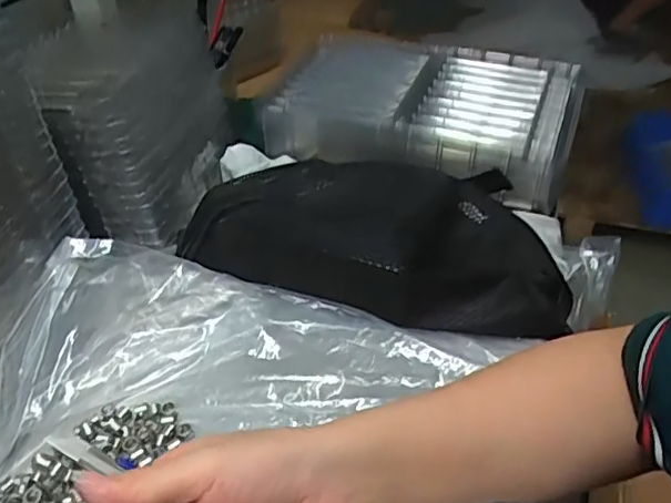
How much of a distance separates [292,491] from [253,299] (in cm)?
20.7

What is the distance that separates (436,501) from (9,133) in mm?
329

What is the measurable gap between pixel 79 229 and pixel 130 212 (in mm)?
40

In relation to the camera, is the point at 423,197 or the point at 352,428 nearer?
the point at 352,428

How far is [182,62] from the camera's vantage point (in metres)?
0.570

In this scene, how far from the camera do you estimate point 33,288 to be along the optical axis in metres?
0.423

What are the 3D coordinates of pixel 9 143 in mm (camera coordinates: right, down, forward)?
(-204, -68, 388)

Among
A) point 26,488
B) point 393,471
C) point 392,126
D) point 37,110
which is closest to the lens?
point 393,471

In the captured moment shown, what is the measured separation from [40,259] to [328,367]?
0.698ft

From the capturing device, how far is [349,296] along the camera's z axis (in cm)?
45.6

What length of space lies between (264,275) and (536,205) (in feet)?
0.776

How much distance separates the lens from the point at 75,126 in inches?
17.81

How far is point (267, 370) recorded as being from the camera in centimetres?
42.9

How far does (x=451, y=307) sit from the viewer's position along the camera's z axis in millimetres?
449

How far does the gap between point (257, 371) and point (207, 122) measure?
0.266m

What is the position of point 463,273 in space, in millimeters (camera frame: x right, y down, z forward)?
(88, 15, 447)

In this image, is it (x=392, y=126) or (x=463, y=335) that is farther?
(x=392, y=126)

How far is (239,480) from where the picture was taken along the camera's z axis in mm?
277

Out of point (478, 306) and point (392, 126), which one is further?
point (392, 126)

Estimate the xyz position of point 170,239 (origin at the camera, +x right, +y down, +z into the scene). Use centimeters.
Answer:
(-13.5, -0.9, 51.5)

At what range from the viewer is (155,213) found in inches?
19.40

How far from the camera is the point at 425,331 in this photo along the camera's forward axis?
45.1 centimetres

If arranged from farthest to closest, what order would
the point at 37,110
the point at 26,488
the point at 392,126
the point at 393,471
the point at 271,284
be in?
the point at 392,126, the point at 271,284, the point at 37,110, the point at 26,488, the point at 393,471
